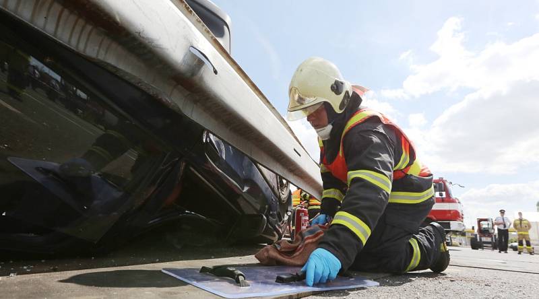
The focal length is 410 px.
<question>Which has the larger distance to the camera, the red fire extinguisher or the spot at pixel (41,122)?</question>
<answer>The red fire extinguisher.</answer>
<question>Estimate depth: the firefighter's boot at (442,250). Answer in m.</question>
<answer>2.26 meters.</answer>
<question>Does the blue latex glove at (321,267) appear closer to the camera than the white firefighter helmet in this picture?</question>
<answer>Yep.</answer>
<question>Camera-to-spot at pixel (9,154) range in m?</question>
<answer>1.50 meters.</answer>
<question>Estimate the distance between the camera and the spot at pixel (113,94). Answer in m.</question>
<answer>1.66 meters.</answer>
